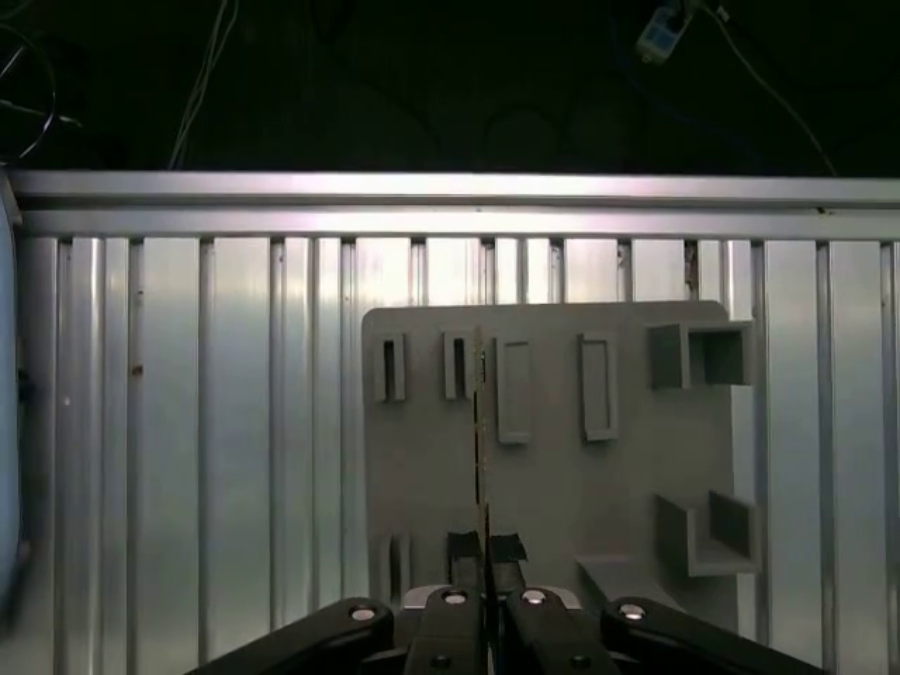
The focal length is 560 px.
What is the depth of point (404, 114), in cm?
116.1
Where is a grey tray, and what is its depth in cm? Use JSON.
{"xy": [563, 485], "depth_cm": 30.9}
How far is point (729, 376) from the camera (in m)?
0.294
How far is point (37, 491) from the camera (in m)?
0.305
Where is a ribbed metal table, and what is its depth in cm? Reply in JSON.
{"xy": [213, 423], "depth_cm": 31.1}
